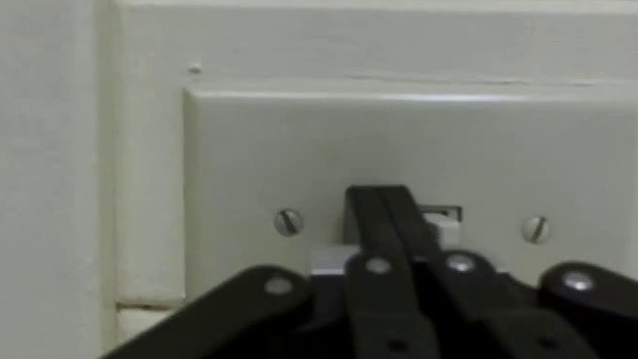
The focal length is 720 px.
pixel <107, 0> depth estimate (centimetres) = 16.7
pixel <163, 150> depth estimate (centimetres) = 17.8
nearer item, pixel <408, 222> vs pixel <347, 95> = pixel <408, 222>
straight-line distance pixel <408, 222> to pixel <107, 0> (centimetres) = 8.8
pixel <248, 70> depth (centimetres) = 17.4
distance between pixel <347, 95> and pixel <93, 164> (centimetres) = 6.3
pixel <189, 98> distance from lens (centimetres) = 17.3
